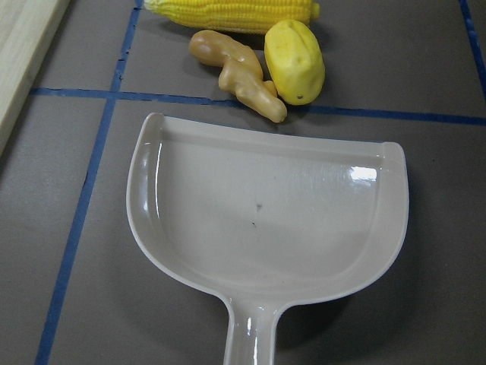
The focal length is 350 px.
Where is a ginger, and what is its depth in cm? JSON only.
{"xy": [215, 49], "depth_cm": 35.9}
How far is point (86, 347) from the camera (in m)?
0.270
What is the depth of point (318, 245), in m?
0.305
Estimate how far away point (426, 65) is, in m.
0.392
